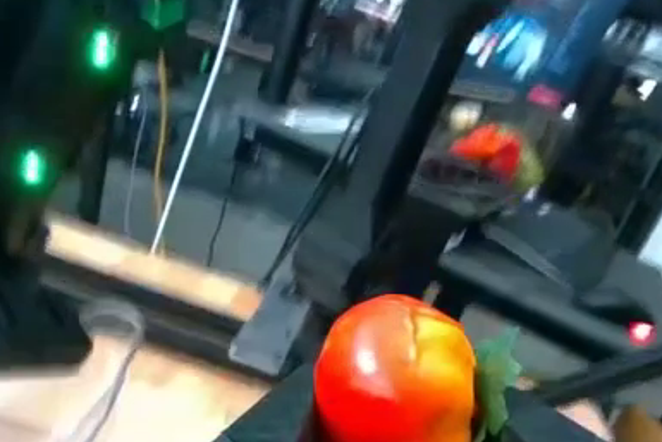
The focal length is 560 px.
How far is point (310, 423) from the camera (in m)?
0.08
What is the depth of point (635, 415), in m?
1.00
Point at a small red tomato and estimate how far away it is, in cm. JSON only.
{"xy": [396, 362], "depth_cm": 8.6}
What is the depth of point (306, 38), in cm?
93.4
